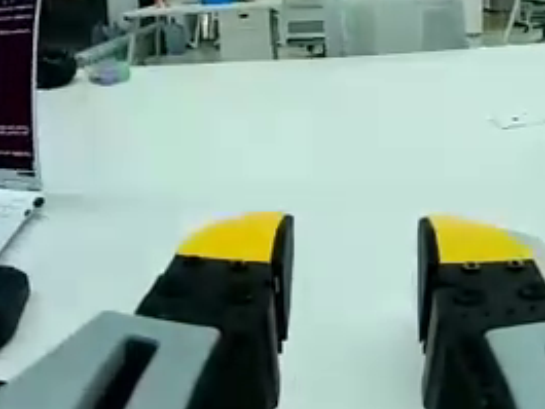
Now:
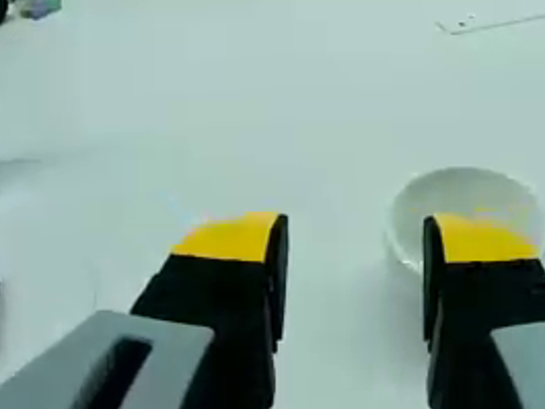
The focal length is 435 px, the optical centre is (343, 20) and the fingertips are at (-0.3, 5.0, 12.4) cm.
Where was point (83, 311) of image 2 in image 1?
[92, 313]
